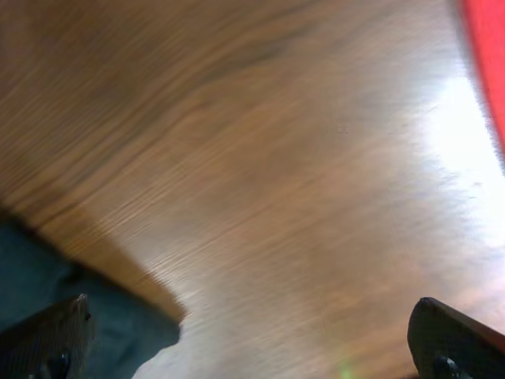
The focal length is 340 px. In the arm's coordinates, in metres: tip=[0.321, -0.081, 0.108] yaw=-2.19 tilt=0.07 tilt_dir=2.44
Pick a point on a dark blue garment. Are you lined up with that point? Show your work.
Dark blue garment: pixel (2, 280)
Spot straight below the gripper: (252, 150)
Gap right in the picture ~ -0.182 m
Gap up in the picture ~ -0.101 m
Picture right, in the arm's axes = (cos(yaw), sin(yaw)) = (cos(-2.19), sin(-2.19)) = (-0.580, -0.814)
Picture up, in the arm's axes = (-sin(yaw), cos(yaw)) = (0.814, -0.580)
Move = gap right * picture right + gap up * picture up = -0.182 * (-0.580, -0.814) + (-0.101) * (0.814, -0.580) = (0.023, 0.207) m
Target = tip + move = (0.321, -0.081) + (0.023, 0.207) = (0.344, 0.126) m
Length of the move = sqrt(0.023**2 + 0.207**2) = 0.208 m
Lined up (within 0.02 m)? 0.208 >= 0.02, so no
